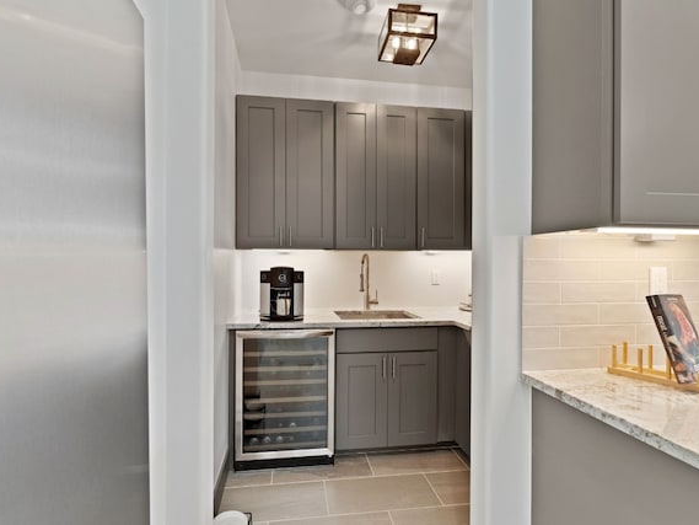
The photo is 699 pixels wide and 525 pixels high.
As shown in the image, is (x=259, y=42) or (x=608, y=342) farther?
(x=259, y=42)

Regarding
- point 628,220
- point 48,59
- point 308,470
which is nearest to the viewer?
point 48,59

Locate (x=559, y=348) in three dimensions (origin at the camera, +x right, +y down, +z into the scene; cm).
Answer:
(72, 30, 145)

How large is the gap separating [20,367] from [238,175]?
2604mm

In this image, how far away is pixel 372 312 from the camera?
341cm

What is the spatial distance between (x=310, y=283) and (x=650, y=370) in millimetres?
2419

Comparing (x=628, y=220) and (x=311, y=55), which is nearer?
(x=628, y=220)

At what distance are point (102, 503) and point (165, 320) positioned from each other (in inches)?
22.5

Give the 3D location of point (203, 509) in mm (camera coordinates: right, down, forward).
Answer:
(-474, 799, 1337)

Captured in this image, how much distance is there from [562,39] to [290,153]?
6.71 ft

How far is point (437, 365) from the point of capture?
295 cm

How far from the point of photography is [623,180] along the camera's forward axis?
1.13 m

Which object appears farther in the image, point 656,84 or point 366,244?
point 366,244

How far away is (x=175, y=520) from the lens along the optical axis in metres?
1.29

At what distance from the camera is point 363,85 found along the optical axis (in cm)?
350

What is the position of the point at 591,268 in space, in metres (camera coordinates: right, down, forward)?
(0.84, 0.02, 1.47)

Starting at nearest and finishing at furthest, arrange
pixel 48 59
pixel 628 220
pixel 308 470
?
pixel 48 59, pixel 628 220, pixel 308 470

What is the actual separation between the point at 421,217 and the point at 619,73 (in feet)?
6.96

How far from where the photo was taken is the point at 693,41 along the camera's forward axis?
119 centimetres

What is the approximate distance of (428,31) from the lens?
2295 mm

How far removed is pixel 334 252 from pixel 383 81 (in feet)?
4.89

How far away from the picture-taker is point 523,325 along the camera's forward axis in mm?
1424

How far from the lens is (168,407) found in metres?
1.28
